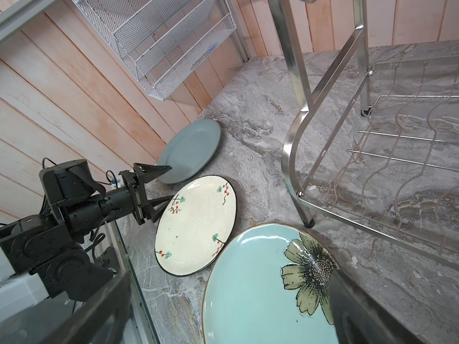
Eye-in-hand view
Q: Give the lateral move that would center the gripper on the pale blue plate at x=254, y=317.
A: Roughly 3.0cm right for the pale blue plate at x=254, y=317.
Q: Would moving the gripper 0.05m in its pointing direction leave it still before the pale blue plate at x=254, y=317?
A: Yes.
